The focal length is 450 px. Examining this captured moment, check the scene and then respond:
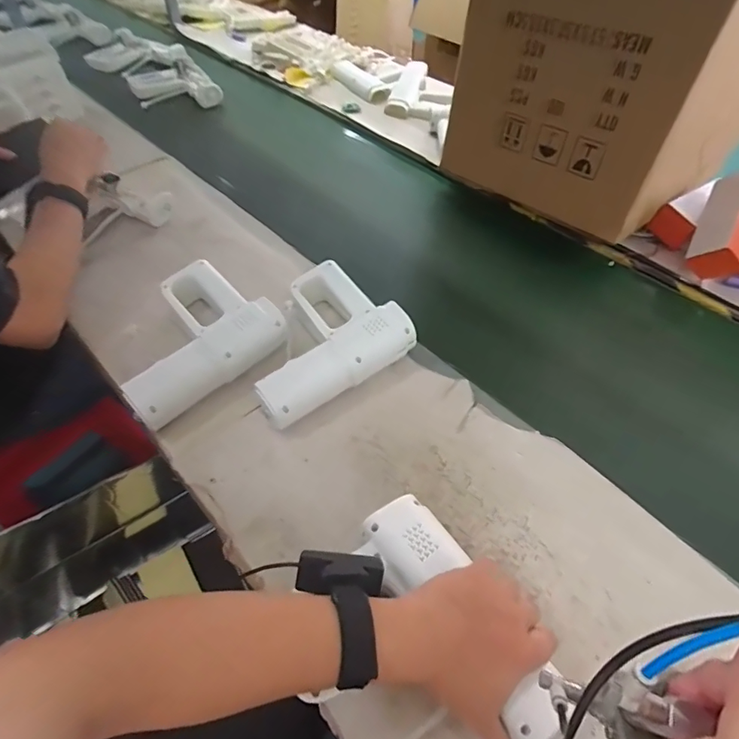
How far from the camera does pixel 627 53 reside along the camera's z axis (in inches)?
24.00

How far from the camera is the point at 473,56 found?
763mm

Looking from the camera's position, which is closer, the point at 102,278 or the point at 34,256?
the point at 34,256

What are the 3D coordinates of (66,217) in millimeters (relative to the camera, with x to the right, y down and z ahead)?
(-440, -220, 657)

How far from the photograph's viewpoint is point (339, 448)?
21.04 inches

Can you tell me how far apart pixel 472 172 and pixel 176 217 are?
1.827 ft

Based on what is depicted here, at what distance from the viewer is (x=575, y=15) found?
0.64 m

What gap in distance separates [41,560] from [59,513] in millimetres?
125

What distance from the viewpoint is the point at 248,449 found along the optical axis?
0.53 metres

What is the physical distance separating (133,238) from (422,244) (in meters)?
0.53

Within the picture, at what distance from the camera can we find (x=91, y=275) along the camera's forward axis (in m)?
0.71

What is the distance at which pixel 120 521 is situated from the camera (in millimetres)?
963

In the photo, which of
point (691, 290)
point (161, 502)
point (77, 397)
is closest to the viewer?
point (691, 290)

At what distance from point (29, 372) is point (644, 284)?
3.228ft

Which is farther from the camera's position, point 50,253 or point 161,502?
point 161,502

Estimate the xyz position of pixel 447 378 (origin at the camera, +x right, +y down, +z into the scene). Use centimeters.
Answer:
(10.3, 1.1, 59.9)

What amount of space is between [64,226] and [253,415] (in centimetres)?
41.1

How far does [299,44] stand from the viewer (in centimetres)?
141.6

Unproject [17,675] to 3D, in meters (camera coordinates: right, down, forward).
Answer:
(-0.185, 0.161, 0.238)

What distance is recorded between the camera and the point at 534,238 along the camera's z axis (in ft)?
2.63

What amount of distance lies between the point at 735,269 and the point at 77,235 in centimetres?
103.0

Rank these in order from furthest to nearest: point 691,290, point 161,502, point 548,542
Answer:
point 161,502 > point 691,290 > point 548,542
